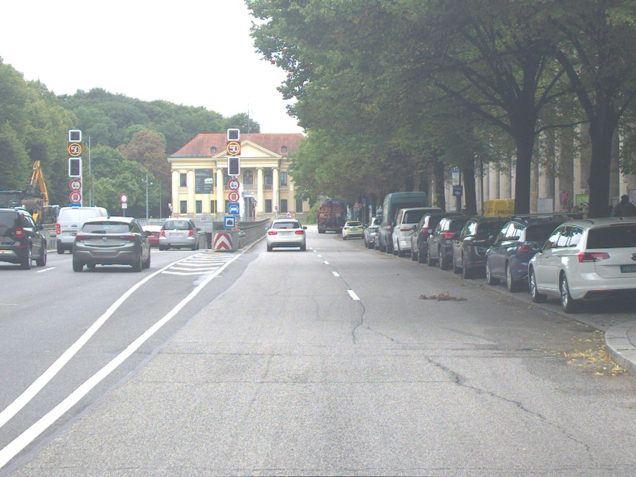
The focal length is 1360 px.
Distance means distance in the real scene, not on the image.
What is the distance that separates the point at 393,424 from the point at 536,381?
9.89 ft

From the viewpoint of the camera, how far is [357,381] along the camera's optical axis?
12.5 m

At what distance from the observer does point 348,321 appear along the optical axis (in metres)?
19.4

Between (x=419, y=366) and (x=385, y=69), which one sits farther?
(x=385, y=69)

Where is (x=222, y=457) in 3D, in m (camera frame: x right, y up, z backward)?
(-0.60, -1.37, -8.57)

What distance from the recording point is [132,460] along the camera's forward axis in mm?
8370

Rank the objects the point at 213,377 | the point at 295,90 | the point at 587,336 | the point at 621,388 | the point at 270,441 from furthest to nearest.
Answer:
the point at 295,90 > the point at 587,336 > the point at 213,377 > the point at 621,388 > the point at 270,441

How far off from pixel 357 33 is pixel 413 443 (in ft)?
44.6

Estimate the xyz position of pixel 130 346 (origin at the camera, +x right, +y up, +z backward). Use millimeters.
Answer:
(-2129, -1213, -15454)

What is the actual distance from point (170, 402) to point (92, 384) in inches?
48.1

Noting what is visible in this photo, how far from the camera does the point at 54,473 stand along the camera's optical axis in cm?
798

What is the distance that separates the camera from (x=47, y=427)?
9608 mm

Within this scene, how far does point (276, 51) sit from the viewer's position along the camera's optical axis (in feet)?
132

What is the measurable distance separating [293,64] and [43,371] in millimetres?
28935

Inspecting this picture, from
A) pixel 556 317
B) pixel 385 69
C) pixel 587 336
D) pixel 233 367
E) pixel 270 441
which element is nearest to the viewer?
pixel 270 441

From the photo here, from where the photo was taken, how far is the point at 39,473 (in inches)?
312

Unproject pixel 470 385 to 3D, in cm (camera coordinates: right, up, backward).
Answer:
(137, -132, -1226)

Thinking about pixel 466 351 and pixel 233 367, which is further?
pixel 466 351

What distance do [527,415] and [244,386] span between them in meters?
2.85

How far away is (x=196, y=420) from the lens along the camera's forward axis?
990cm

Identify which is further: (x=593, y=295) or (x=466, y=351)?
(x=593, y=295)

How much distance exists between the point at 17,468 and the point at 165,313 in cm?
1227

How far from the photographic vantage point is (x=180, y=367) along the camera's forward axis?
43.4ft
